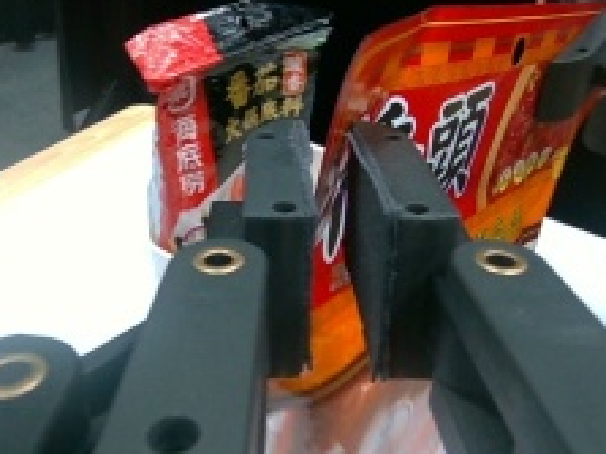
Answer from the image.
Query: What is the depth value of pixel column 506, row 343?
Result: 6 cm
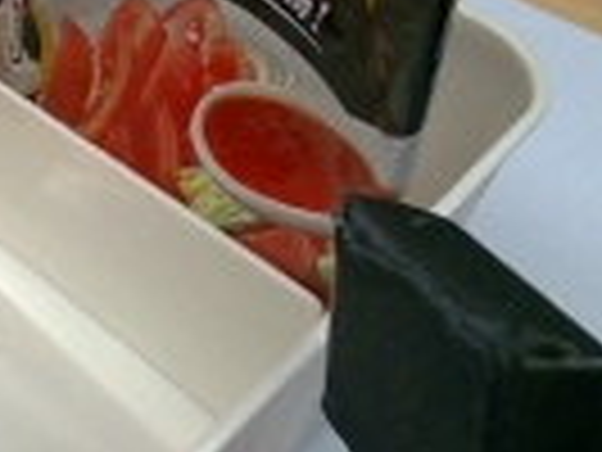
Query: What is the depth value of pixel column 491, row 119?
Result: 23 cm
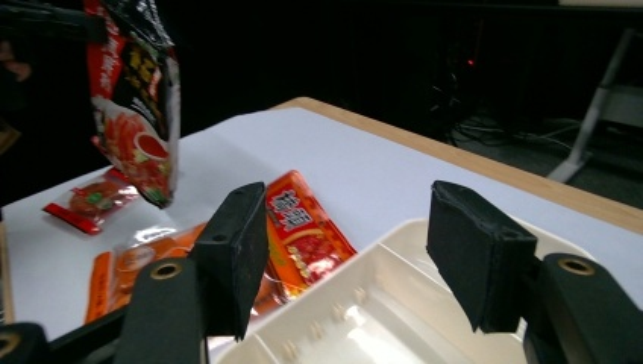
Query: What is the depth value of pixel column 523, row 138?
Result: 177 cm
